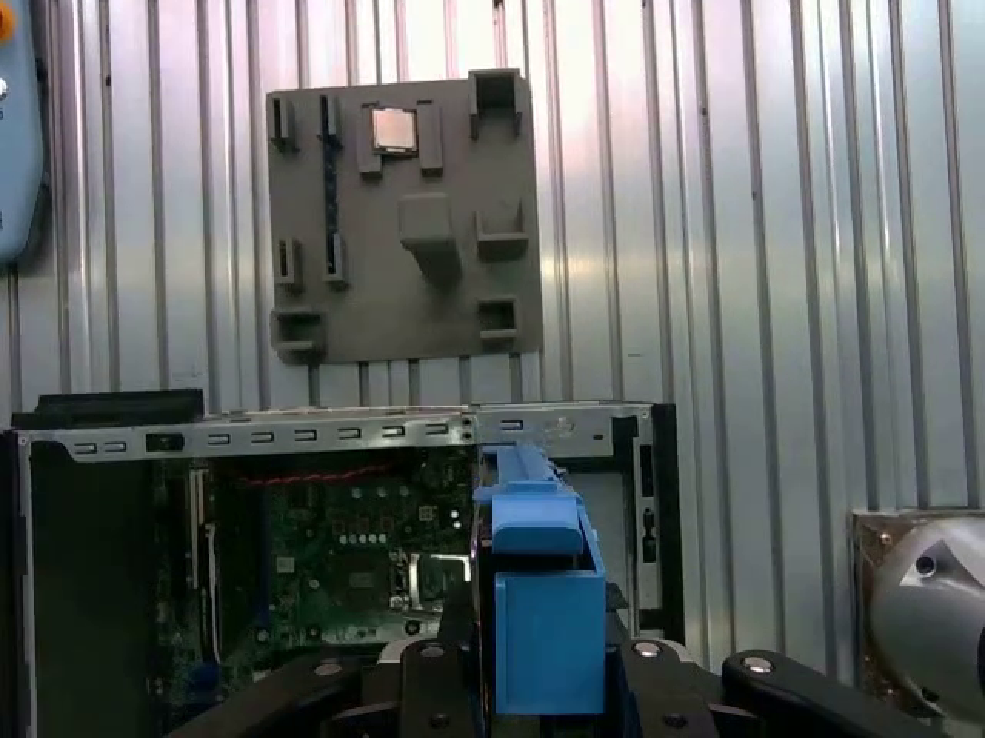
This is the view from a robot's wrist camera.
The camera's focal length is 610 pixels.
[request] Width of the square silver processor chip at x=394, y=126 please.
[reply] In reality, the square silver processor chip at x=394, y=126 is 3.2 cm wide.
[request] How far is the square silver processor chip at x=394, y=126 from me, looking through this camera?
[reply] From the lens, the square silver processor chip at x=394, y=126 is about 46.9 cm away.
